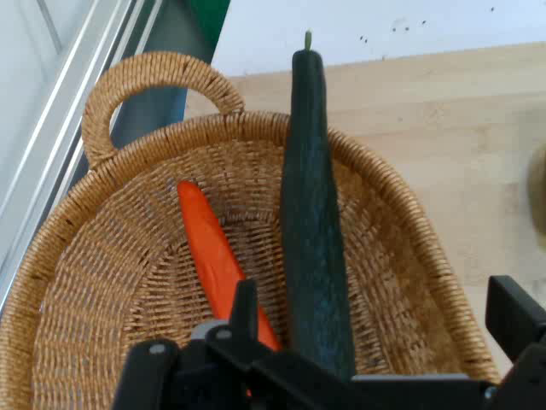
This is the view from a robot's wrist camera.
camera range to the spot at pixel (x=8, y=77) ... 503 mm.
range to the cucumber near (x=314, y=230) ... 288 mm.
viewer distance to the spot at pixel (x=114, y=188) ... 354 mm.
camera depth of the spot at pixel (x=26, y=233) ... 462 mm.
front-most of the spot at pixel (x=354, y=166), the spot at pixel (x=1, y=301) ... The spot at pixel (x=354, y=166).
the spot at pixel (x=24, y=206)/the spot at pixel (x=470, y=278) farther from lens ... The spot at pixel (x=24, y=206).
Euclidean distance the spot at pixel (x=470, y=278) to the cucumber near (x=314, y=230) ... 129 mm.
